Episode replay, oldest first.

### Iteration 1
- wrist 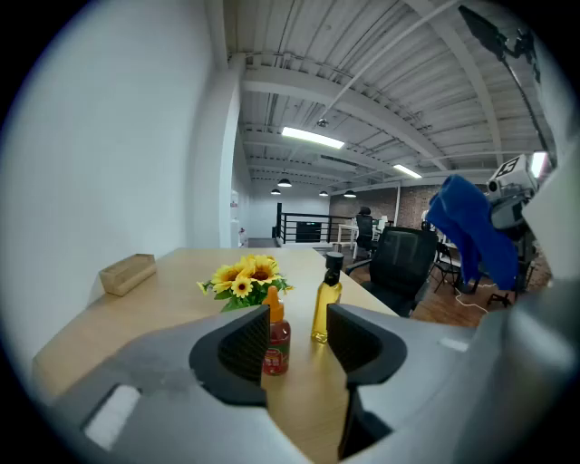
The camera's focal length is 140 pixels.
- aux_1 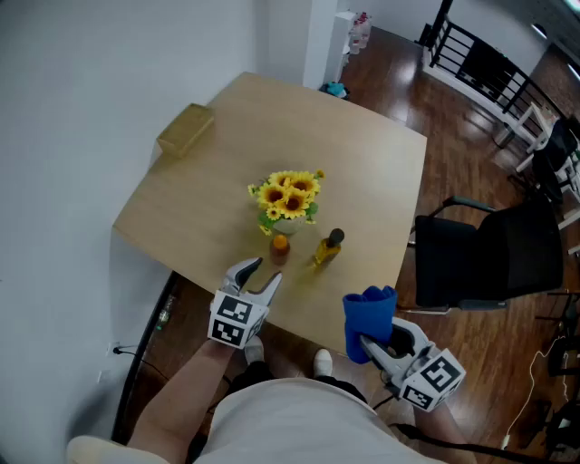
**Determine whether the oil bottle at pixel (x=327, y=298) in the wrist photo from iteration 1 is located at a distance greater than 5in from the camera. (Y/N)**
Y.


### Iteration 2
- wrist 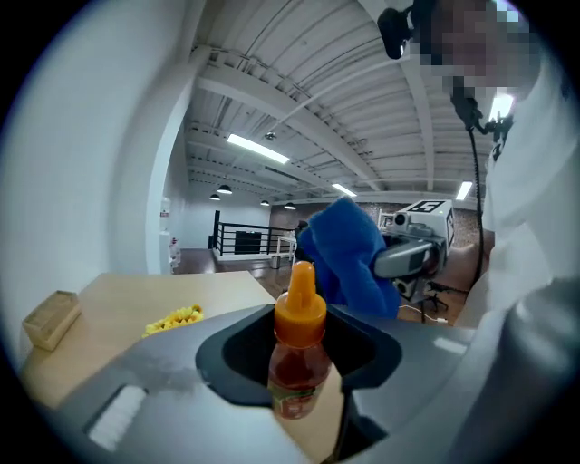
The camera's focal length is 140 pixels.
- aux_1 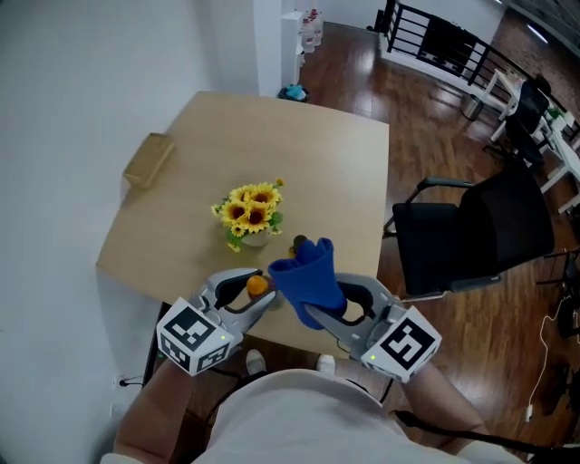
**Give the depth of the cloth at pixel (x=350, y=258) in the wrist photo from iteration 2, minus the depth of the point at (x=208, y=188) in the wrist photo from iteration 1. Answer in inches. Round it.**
-37

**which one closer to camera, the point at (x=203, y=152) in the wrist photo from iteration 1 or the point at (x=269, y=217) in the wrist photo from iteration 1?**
point at (x=203, y=152) in the wrist photo from iteration 1

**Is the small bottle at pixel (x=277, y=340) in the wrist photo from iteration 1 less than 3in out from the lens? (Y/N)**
N.

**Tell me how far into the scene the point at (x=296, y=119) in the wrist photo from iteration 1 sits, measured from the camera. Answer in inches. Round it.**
93

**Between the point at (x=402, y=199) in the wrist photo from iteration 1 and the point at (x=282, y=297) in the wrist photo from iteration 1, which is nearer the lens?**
point at (x=282, y=297) in the wrist photo from iteration 1

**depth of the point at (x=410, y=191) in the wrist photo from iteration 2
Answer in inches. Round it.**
127

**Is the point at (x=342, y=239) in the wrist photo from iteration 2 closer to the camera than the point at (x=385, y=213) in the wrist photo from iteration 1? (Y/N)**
Y.

